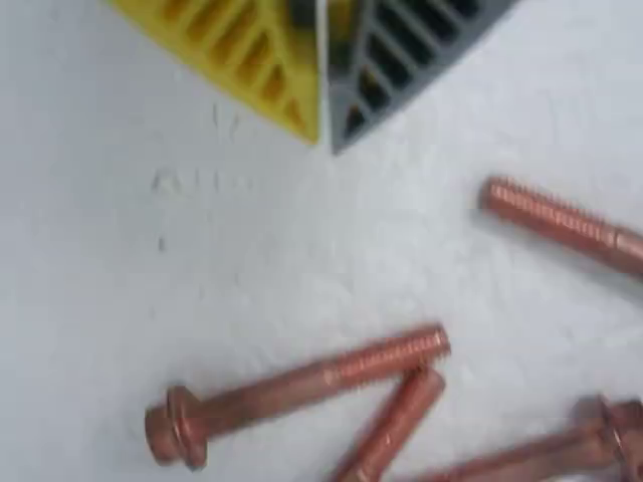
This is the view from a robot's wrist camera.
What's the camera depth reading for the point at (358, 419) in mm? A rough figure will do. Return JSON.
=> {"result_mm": 184}
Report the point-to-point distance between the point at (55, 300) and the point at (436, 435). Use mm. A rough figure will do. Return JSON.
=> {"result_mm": 165}
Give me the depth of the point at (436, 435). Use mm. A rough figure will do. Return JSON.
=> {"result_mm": 177}
